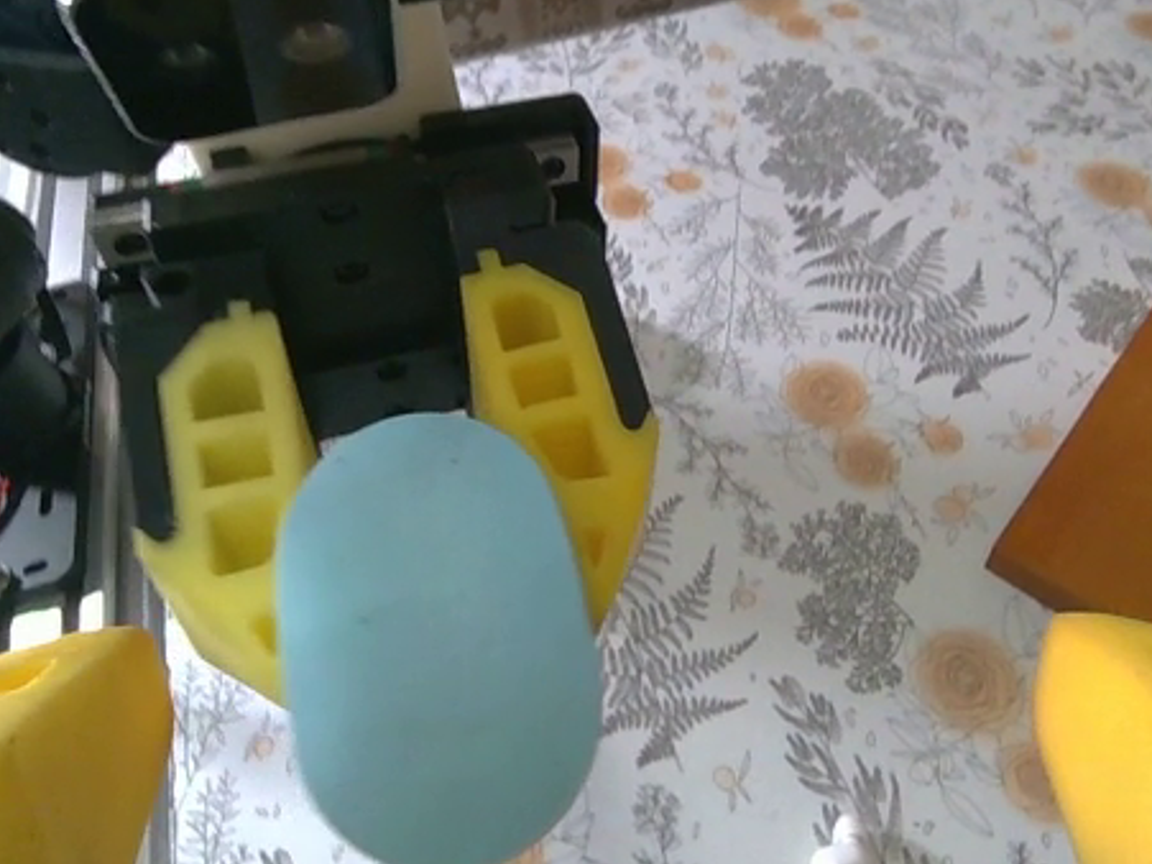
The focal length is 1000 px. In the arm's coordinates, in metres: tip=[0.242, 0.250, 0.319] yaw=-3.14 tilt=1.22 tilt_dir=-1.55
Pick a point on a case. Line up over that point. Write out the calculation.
Case: pixel (443, 663)
Going straight down, the gripper lands: below the image
Error right in the image ≈ -0.021 m
Error up in the image ≈ 0.015 m
Image right, in the arm's axes = (cos(yaw), sin(yaw)) = (cos(-3.14), sin(-3.14)) = (-1.000, -0.002)
Image up, in the arm's axes = (-sin(yaw), cos(yaw)) = (0.002, -1.000)
Move = error right · image right + error up · image up = -0.021 · (-1.000, -0.002) + 0.015 · (0.002, -1.000) = (0.021, -0.015) m
New position = tip + move = (0.242, 0.250) + (0.021, -0.015) = (0.263, 0.235) m
Distance to move = √(0.021² + (-0.015)²) = 0.026 m
Already lined up (within 0.02 m)? 0.026 ≥ 0.02, so no
